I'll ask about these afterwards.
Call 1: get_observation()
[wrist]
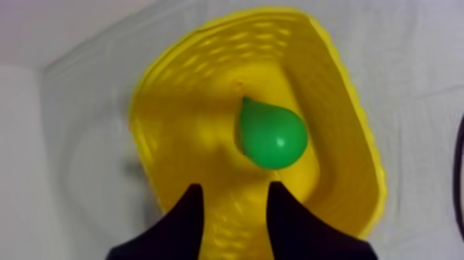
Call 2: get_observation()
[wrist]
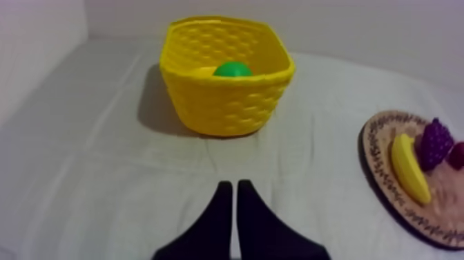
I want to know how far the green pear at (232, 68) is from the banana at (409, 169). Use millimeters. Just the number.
333
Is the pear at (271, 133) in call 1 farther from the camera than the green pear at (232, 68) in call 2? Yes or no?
no
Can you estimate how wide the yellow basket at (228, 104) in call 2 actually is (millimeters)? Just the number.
176
